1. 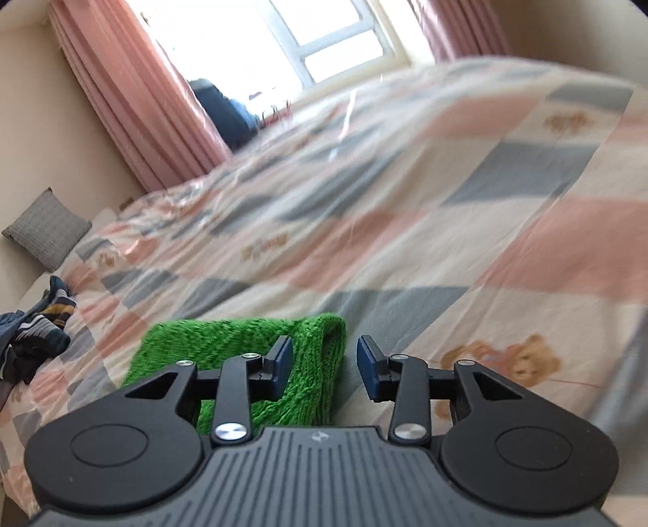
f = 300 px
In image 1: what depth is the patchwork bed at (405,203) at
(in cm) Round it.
roughly 34 cm
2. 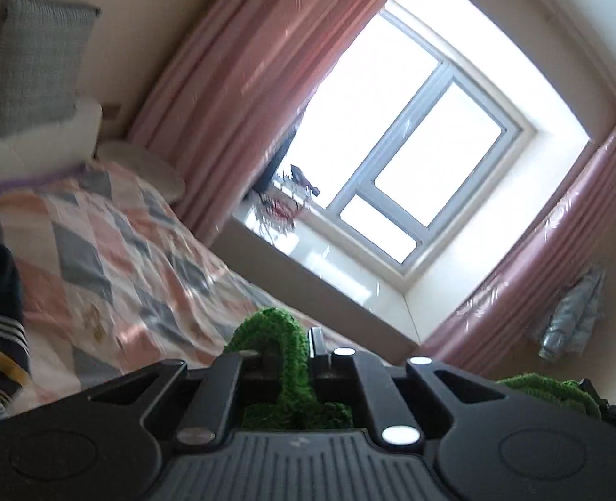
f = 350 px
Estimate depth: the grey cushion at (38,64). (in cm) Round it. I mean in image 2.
roughly 63 cm
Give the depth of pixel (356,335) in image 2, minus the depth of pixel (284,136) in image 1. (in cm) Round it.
106 cm
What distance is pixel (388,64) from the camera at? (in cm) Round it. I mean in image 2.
roughly 222 cm
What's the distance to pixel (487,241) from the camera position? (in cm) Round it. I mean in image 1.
roughly 22 cm
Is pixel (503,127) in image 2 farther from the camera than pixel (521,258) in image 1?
yep
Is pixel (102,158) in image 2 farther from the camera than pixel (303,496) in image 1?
yep
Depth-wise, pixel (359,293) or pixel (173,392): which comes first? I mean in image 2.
pixel (173,392)
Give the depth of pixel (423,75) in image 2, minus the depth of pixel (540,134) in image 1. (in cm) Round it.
197 cm
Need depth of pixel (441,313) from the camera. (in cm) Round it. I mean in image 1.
roughly 20 cm
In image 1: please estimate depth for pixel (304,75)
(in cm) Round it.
roughly 217 cm
